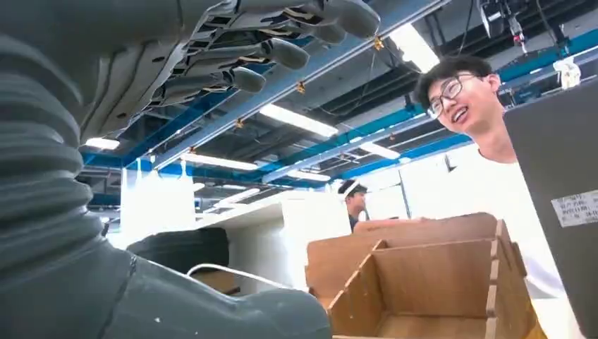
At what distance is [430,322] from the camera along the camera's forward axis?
0.223 meters

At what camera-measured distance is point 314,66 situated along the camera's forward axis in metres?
2.831

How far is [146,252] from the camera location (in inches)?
28.36

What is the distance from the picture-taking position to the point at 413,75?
332.4 centimetres

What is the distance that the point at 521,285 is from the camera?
0.197m

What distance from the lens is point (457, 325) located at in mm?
210
